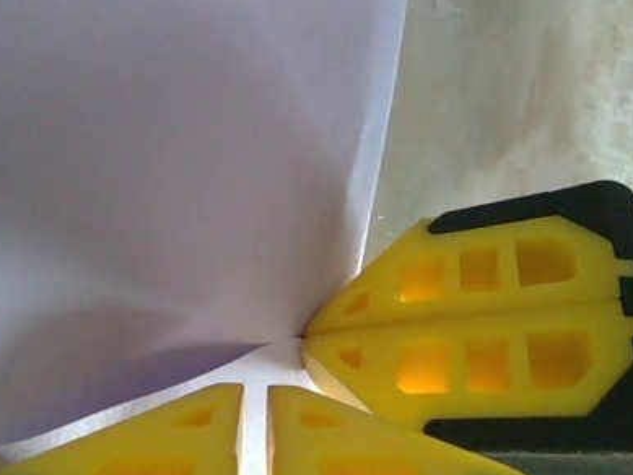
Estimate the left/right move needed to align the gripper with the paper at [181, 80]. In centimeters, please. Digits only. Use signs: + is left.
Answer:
1.2
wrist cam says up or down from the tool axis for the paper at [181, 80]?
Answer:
up
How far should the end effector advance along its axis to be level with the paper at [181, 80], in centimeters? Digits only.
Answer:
2.7
